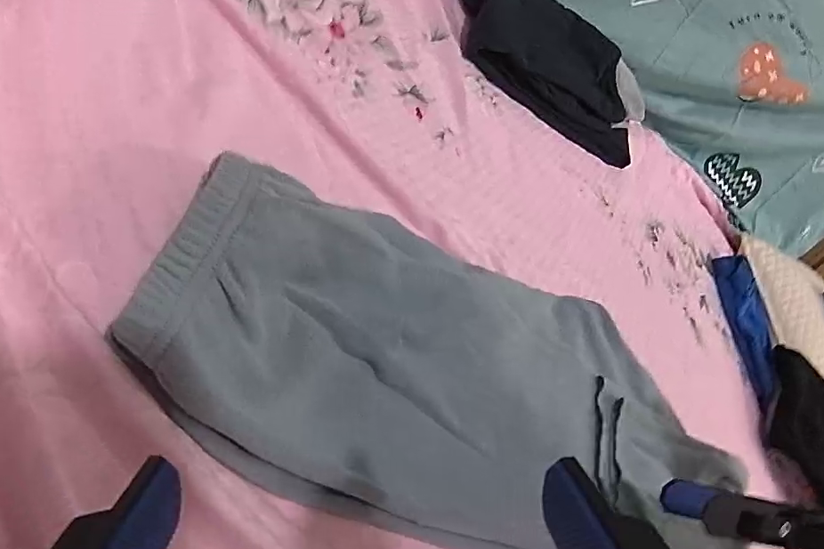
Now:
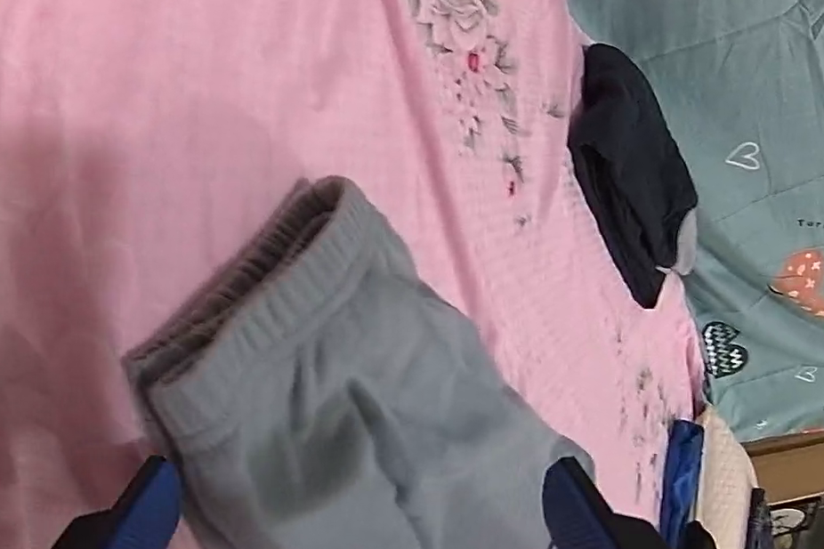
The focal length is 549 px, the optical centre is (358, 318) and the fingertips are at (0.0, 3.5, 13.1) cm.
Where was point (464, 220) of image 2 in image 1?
[374, 152]
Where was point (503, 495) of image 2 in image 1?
[509, 360]
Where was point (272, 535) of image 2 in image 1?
[260, 421]
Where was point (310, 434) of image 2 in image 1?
[266, 337]
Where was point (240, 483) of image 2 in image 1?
[210, 382]
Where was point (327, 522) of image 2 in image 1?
[305, 401]
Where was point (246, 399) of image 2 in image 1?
[186, 314]
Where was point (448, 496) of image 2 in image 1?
[438, 366]
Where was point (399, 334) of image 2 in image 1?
[296, 234]
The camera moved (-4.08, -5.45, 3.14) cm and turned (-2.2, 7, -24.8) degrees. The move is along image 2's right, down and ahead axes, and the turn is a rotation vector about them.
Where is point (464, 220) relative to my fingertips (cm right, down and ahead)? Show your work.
Match in image 1: (374, 152)
Lens distortion: small
With the camera's turn undone = (374, 152) rotated by (2.2, -7, 24.8) degrees = (382, 138)
Disparity in x = 382 − 464 = -82 px
Pixels from centre = 382 − 358 = 24 px
Depth = (focal length × move right − pixels from centre × move ahead) ÷ disparity = (549 × (-4.08) − 24 × 3.14) ÷ (-82) = (-2239.92 − 75.36) ÷ (-82) = -2315.28 ÷ (-82) = 28.2 cm
Right of the camera ≈ 5.6 cm
Down from the camera ≈ -5.2 cm
From the fingertips = (right, down, depth) − fingertips = (5.6, -5.2, 28.2) − (0.0, 3.5, 13.1) = (5.6, -8.7, 15.1) cm
Is that point where the fingertips would close? no
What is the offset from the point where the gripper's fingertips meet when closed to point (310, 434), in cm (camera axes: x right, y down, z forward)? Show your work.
Match in image 1: (266, 337)
Lens distortion: small
With the camera's turn undone = (266, 337) rotated by (2.2, -7, 24.8) degrees = (202, 261)
Disparity in y = 261 − 434 = -173 px
Pixels from centre = 261 − 318 = -57 px
Depth = (focal length × move down − pixels from centre × move ahead) ÷ disparity = (549 × (-5.45) − (-57) × 3.14) ÷ (-173) = (-2992.05 − (-178.98)) ÷ (-173) = -2813.07 ÷ (-173) = 16.3 cm
Right of the camera = (x − centre x) × depth ÷ focal length = (310 − 358) × 16.3 ÷ 549 = -1.4 cm
Down from the camera = (y − centre y) × depth ÷ focal length = (434 − 318) × 16.3 ÷ 549 = 3.4 cm
From the fingertips = (right, down, depth) − fingertips = (-1.4, 3.4, 16.3) − (0.0, 3.5, 13.1) = (-1.4, -0.1, 3.2) cm
Is that point where the fingertips would close? no
